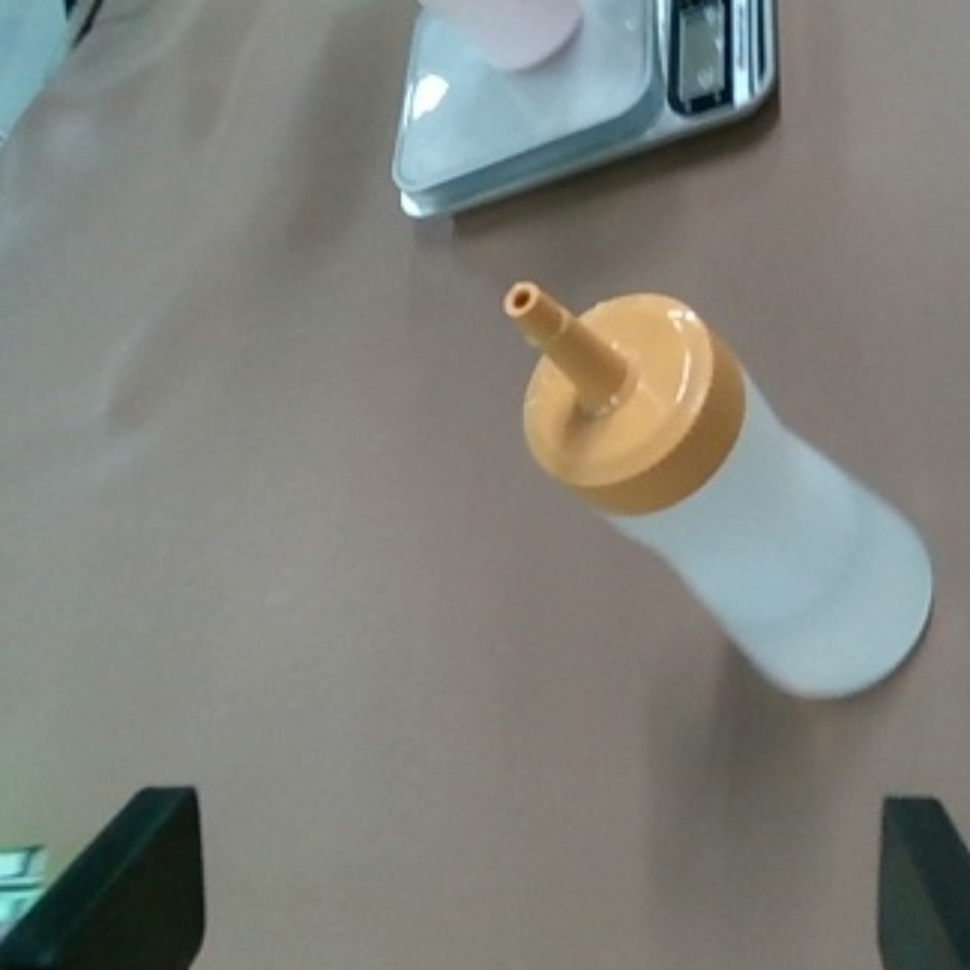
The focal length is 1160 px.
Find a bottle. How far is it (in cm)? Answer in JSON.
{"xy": [651, 420], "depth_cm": 26.7}
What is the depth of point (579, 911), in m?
0.390
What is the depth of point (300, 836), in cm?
46.2
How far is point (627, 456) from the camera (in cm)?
26.7
